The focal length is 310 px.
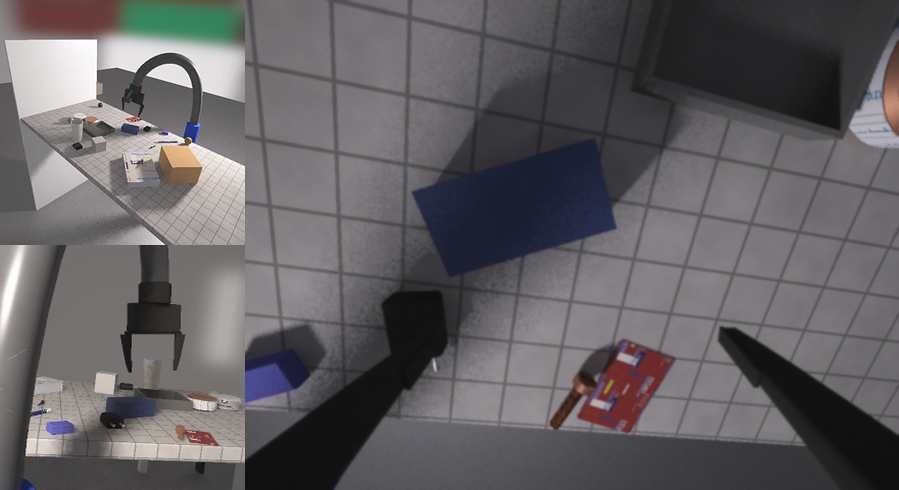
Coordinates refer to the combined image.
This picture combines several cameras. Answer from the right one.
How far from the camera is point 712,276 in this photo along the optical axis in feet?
0.78

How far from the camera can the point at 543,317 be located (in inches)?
9.32

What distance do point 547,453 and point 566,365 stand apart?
1515mm

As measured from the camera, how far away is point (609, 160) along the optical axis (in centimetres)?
20.6

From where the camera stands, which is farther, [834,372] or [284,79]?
[834,372]

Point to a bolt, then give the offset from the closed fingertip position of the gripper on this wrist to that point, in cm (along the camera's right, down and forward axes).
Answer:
[582, 388], offset (0.5, 7.7, 11.9)

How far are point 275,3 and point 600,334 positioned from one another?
0.29 metres

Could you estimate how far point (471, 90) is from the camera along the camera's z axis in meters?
0.19

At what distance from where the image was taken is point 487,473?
4.818ft

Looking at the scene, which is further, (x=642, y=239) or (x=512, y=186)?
(x=642, y=239)

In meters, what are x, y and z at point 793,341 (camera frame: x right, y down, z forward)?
(0.192, 0.084, 0.264)

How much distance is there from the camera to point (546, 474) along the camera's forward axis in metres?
1.50

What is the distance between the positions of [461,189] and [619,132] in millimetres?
107

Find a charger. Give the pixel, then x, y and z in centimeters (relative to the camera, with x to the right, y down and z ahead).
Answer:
(413, 317), at (-10.6, 4.9, 20.5)

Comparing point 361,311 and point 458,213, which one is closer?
point 458,213

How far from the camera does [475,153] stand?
19.7cm

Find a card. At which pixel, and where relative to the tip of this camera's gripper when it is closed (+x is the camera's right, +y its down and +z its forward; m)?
[625,387], offset (0.043, 0.088, 0.144)

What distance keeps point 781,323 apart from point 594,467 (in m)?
1.64

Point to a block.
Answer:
(518,207)

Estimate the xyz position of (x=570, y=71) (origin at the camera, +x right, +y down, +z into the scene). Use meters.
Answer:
(-0.001, -0.107, 0.188)

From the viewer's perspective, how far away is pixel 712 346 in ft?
0.85
